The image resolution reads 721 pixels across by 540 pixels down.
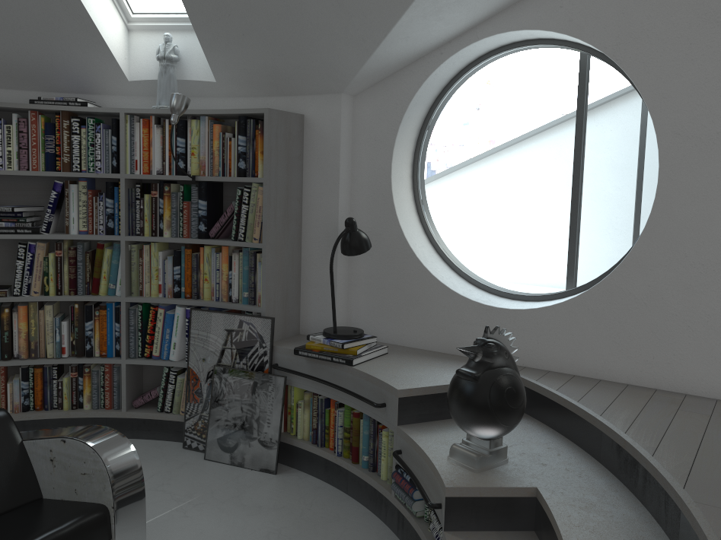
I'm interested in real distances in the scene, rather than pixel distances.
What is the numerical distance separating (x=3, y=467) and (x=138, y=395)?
6.31 ft

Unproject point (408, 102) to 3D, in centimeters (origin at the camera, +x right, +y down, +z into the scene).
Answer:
(28, -96, 385)

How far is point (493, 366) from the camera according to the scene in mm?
2668

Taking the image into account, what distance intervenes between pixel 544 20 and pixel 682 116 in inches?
33.3

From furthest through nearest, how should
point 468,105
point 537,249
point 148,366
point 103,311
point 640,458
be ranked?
point 468,105, point 537,249, point 148,366, point 103,311, point 640,458

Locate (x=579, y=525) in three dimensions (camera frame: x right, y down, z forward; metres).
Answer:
(0.73, 0.85, 2.26)

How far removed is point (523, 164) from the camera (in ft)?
76.6

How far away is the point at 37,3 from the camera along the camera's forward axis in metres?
3.68

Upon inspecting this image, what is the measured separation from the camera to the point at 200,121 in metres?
4.02

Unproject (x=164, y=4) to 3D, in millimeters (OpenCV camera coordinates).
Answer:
(-4923, -6697, 16929)

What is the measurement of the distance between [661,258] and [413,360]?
1.36 meters

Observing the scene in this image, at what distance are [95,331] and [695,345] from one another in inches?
135

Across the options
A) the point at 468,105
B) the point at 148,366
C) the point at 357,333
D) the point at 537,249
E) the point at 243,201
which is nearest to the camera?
the point at 357,333

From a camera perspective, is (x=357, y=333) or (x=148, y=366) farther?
(x=148, y=366)

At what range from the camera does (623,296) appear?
330 centimetres

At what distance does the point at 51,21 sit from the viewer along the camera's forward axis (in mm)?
3806

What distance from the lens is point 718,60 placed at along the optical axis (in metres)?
2.99

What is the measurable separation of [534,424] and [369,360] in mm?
929

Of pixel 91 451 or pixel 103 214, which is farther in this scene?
pixel 103 214

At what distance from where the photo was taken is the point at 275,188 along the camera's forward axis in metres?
3.92

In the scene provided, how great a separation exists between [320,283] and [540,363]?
139 cm

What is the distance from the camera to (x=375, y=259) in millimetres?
4064
